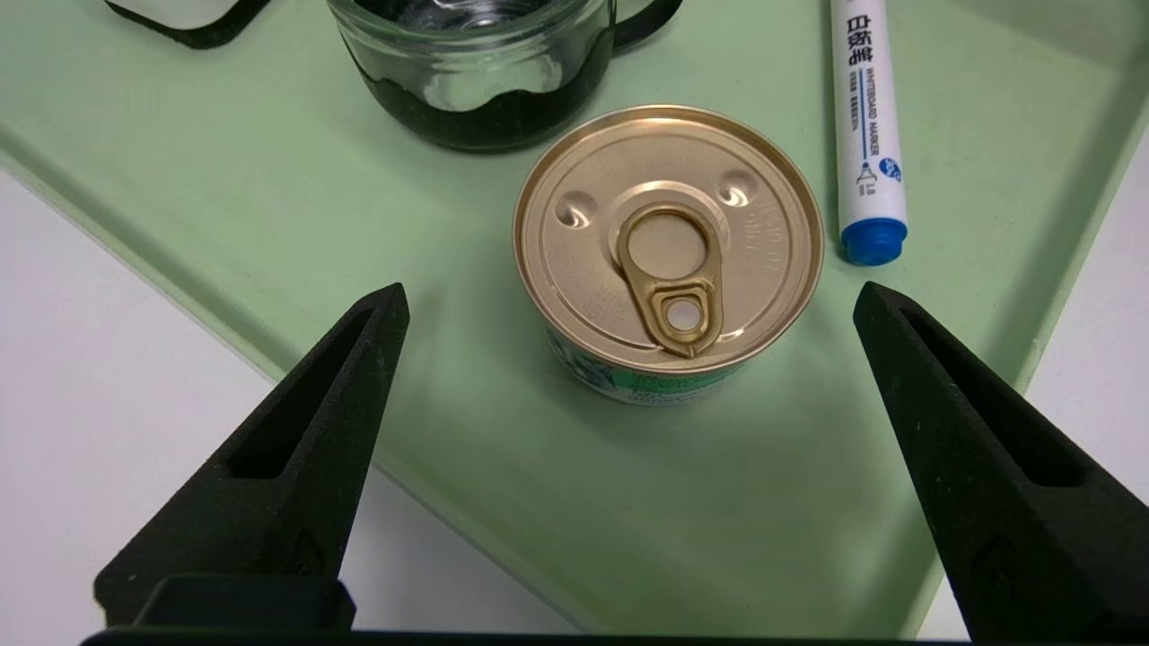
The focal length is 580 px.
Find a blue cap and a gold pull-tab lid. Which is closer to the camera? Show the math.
Blue cap: pixel (872, 236), depth ~ 15.0 cm
Gold pull-tab lid: pixel (679, 301), depth ~ 12.0 cm
Comparison: 12.0 < 15.0
Answer: gold pull-tab lid
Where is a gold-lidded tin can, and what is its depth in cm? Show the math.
Location: (668, 221)
Edge pixels: (538, 307), (806, 183)
Size in pixels = sqrt((806 - 538)**2 + (307 - 183)**2) = 295 px
Physical size ~ 6.6 cm
Distance = focal length * physical size / size in pixels = 580 * 6.6 / 295 = 13.0 cm
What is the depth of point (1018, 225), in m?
0.165
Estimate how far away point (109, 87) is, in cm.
19.0
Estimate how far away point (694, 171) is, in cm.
13.2
